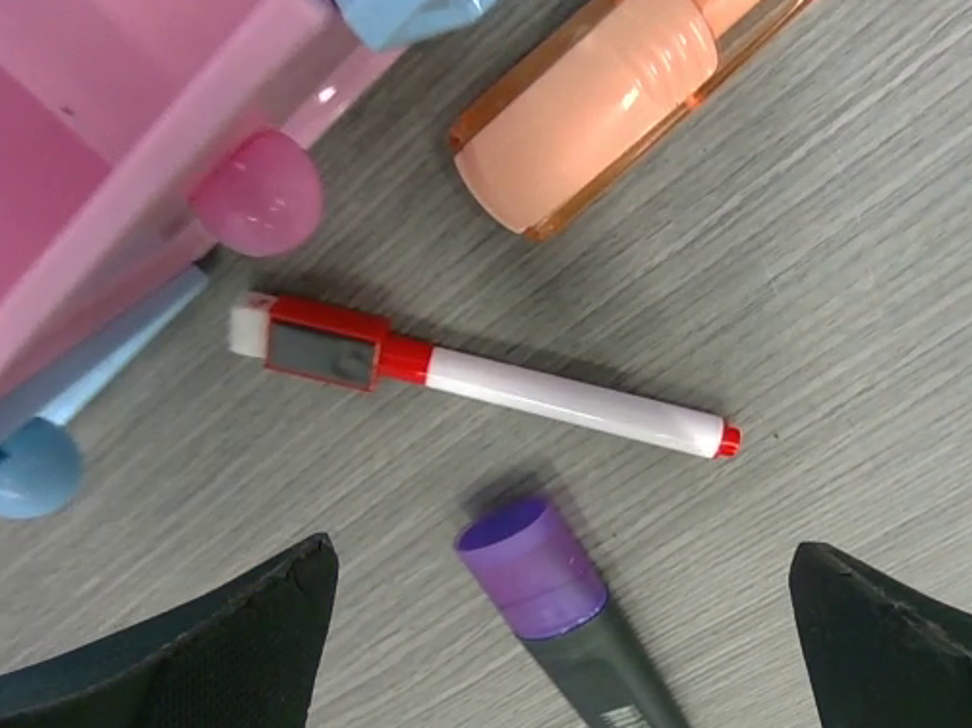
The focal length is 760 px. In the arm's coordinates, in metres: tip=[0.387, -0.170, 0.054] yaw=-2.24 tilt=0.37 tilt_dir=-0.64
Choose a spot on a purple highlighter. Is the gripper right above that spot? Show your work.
Purple highlighter: at (522, 555)
Spot straight below the gripper: (573, 453)
Gap right in the image ≈ -0.011 m
Gap up in the image ≈ -0.018 m
Image right, in the arm's axes = (cos(yaw), sin(yaw)) = (cos(-2.24), sin(-2.24)) = (-0.620, -0.784)
Image up, in the arm's axes = (-sin(yaw), cos(yaw)) = (0.784, -0.620)
Move = gap right · image right + gap up · image up = -0.011 · (-0.620, -0.784) + (-0.018) · (0.784, -0.620) = (-0.007, 0.020) m
New position = tip + move = (0.387, -0.170) + (-0.007, 0.020) = (0.380, -0.150) m
Length of the move = √((-0.007)² + 0.020²) = 0.021 m
Lined up (within 0.02 m)? 0.021 ≥ 0.02, so no
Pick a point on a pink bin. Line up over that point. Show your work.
Pink bin: at (114, 93)
Spot straight below the gripper: (573, 453)
Gap right in the image ≈ -0.083 m
Gap up in the image ≈ 0.079 m
Image right, in the arm's axes = (cos(yaw), sin(yaw)) = (cos(-2.24), sin(-2.24)) = (-0.620, -0.784)
Image up, in the arm's axes = (-sin(yaw), cos(yaw)) = (0.784, -0.620)
Move = gap right · image right + gap up · image up = -0.083 · (-0.620, -0.784) + 0.079 · (0.784, -0.620) = (0.113, 0.016) m
New position = tip + move = (0.387, -0.170) + (0.113, 0.016) = (0.500, -0.154) m
Length of the move = √(0.113² + 0.016²) = 0.114 m
Lined up before moving (within 0.02 m)? 0.114 ≥ 0.02, so no
